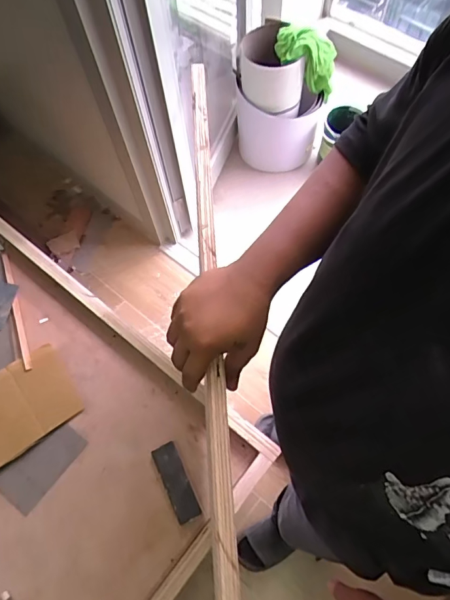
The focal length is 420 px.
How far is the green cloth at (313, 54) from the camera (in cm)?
141.9
